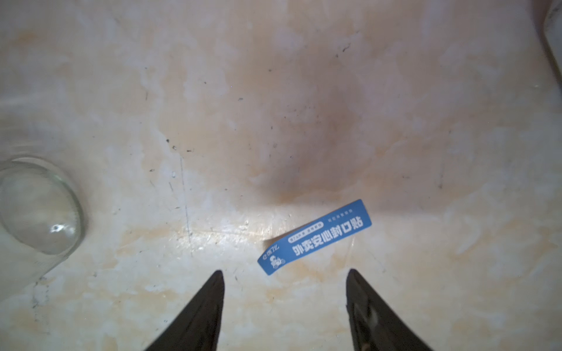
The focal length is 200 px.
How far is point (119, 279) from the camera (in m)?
0.155
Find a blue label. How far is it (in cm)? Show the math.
Position in the image: (348, 220)
Endpoints: (259, 263), (366, 211)
Size in pixels = √((366 − 259)² + (263 − 211)²) = 119 px
True size ≈ 8.2 cm
Distance from the camera = focal length × true size / size in pixels = 200 × 8.2 / 119 = 13.8 cm
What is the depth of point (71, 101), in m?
0.126
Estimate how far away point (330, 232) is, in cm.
13.7
